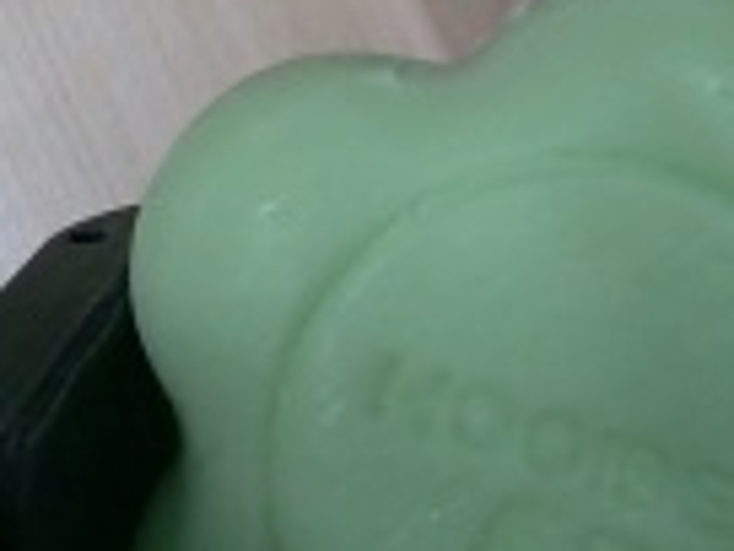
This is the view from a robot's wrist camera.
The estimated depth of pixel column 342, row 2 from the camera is 17 centimetres.
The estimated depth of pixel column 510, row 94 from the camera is 7 centimetres.
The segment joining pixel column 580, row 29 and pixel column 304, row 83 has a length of 2 centimetres.
